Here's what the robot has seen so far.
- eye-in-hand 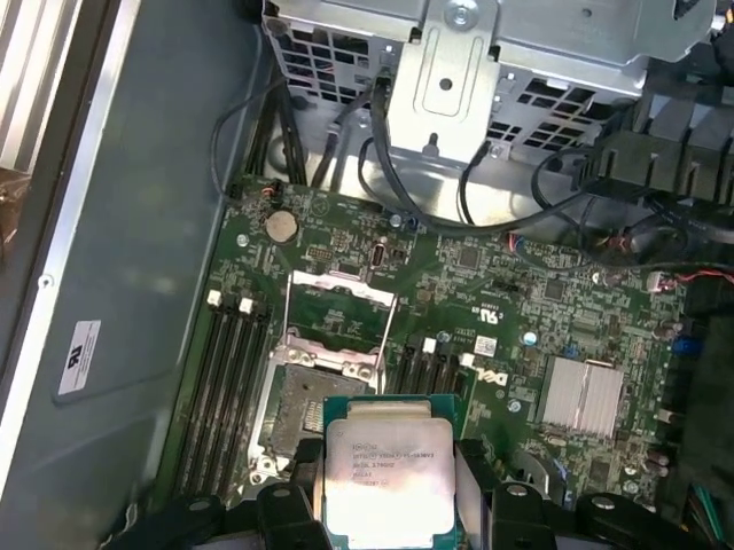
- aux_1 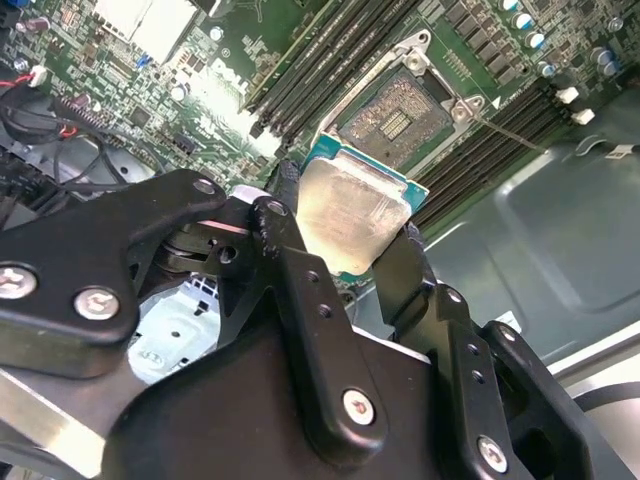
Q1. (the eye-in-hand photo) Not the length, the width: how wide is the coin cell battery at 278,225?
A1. roughly 0.02 metres

